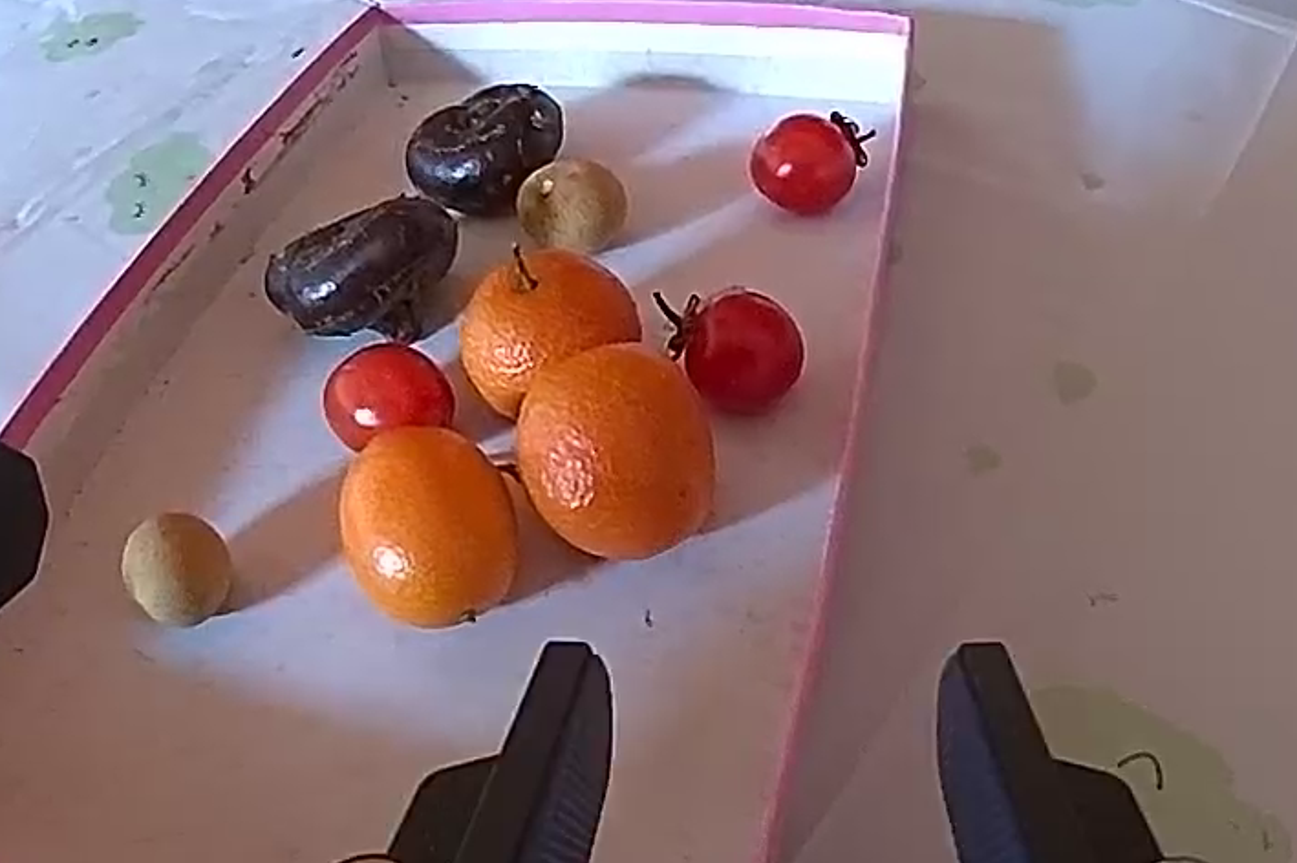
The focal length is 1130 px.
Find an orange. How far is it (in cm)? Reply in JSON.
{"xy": [617, 437], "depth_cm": 20.3}
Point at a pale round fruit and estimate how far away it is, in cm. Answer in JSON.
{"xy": [180, 569], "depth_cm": 20.2}
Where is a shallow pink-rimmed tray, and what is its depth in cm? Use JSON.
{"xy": [119, 768], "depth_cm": 18.9}
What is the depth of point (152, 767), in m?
0.190
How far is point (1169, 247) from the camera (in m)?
0.303
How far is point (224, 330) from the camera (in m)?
0.282
